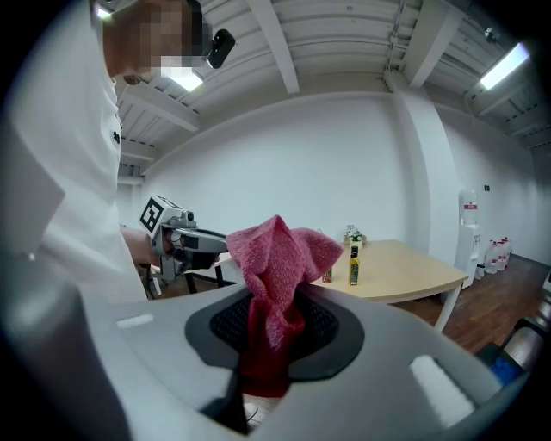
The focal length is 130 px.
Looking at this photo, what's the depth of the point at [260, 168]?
1.62 meters
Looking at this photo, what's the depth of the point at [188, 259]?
0.22 meters
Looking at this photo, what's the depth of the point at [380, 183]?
1.20 meters
